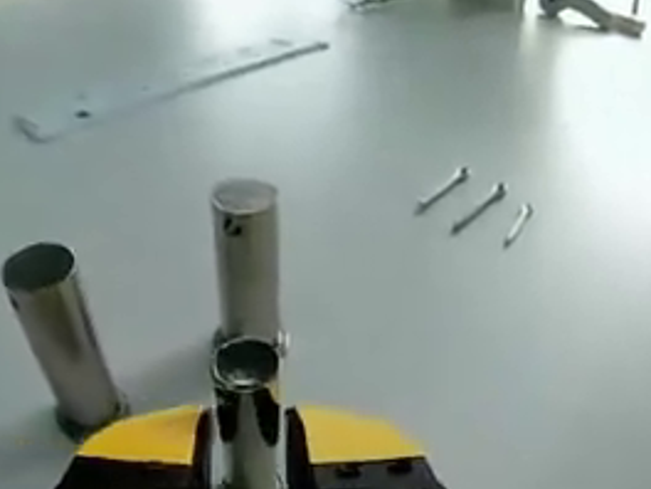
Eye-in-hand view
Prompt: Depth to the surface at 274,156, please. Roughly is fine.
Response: 12 inches

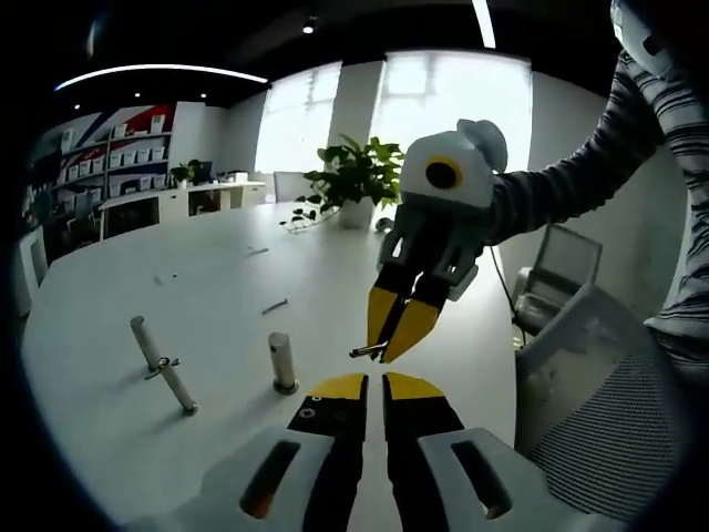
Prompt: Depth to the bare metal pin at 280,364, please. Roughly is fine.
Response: 7 inches

